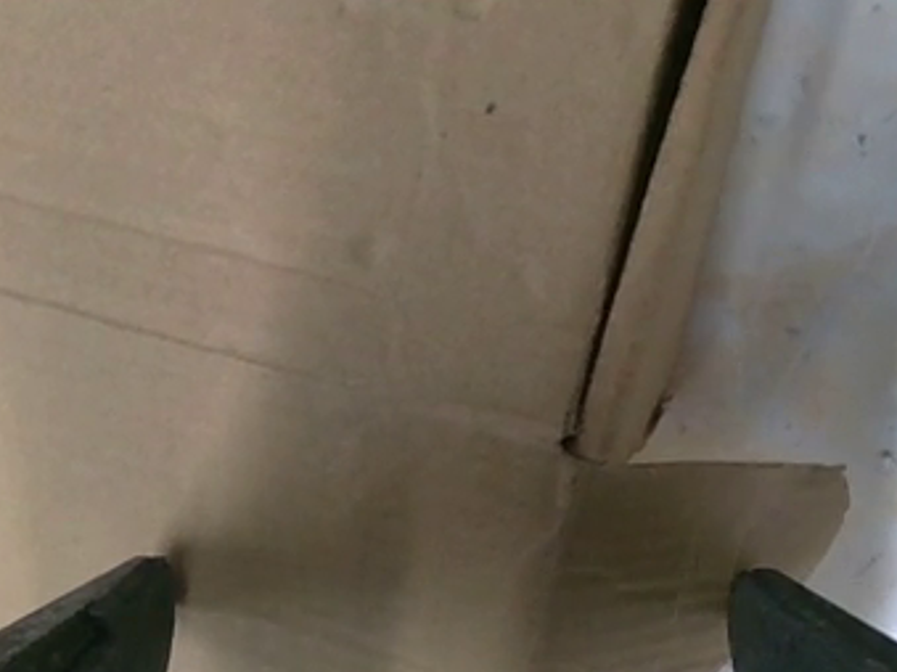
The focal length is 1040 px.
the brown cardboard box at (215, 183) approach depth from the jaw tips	33 mm.
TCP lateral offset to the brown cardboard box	Left 29 mm.
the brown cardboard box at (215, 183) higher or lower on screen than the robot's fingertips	Higher.
